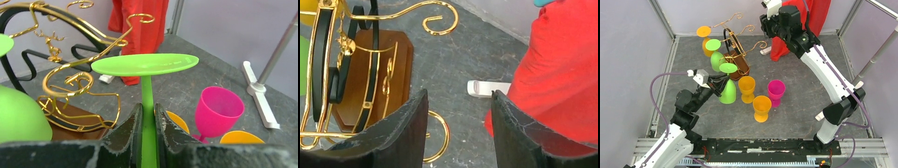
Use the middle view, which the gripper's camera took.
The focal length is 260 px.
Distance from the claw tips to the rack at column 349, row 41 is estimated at 22.7 cm.
